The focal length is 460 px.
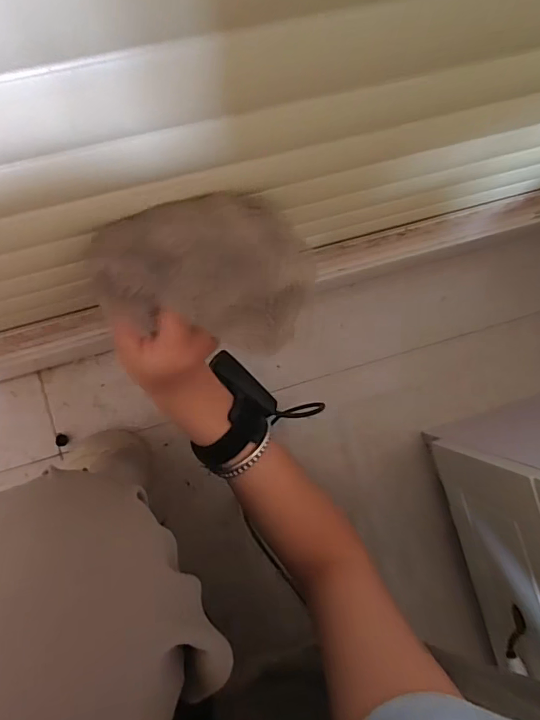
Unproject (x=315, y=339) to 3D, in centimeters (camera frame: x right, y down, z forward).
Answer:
(5.9, -2.7, 59.3)

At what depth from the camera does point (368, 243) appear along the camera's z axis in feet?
1.433

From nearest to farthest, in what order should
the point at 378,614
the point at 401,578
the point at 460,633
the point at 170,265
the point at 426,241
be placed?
the point at 170,265, the point at 378,614, the point at 426,241, the point at 460,633, the point at 401,578

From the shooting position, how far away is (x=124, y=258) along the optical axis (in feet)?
0.721

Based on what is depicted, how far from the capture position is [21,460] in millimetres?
567

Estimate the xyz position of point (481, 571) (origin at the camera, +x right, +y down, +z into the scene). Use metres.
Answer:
(0.240, 0.238, 0.533)

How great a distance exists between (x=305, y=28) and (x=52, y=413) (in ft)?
1.791

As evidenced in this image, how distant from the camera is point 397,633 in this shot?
0.320 m

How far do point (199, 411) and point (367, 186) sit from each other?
0.198 metres

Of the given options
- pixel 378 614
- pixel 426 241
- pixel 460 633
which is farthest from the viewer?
pixel 460 633

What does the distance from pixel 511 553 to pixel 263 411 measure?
0.907 ft

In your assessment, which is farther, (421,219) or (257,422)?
(421,219)

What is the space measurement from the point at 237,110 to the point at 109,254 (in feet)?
0.309

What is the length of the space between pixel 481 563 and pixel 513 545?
0.106 m

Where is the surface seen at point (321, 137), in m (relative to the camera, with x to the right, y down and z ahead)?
(0.024, -0.103, 0.206)

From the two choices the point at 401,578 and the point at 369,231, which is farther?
the point at 401,578

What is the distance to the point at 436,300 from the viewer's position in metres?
0.629

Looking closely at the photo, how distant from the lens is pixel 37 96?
12.7cm

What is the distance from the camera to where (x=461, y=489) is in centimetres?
51.4

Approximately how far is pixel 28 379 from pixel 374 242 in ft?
1.452

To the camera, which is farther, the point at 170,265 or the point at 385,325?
the point at 385,325

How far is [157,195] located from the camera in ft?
0.697

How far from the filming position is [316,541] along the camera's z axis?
0.357m
